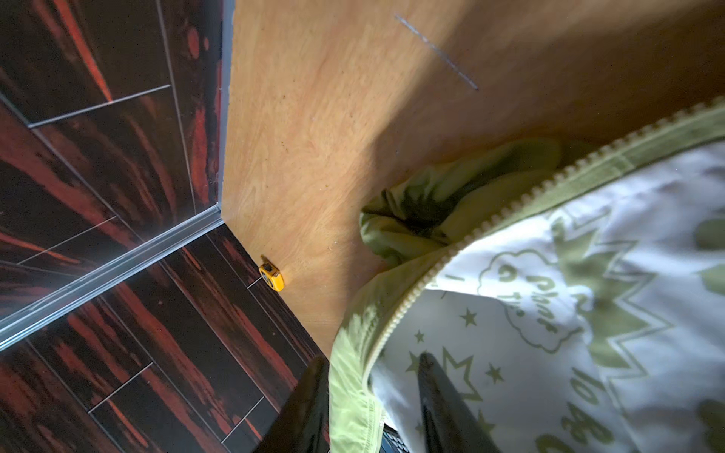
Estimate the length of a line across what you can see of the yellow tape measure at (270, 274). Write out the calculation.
Physical size ≈ 6.4 cm
Edges: (263, 263), (281, 289)
Apparent size = √((281 − 263)² + (289 − 263)²) = 32 px
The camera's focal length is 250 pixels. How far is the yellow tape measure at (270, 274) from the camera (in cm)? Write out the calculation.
Depth = focal length × physical size / apparent size = 250 × 6.4 / 32 = 50.0 cm
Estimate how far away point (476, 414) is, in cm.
11.9
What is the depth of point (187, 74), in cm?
26.9
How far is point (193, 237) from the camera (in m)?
0.638
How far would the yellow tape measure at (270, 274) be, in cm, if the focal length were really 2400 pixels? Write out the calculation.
Depth = focal length × physical size / apparent size = 2400 × 6.4 / 32 = 480.0 cm
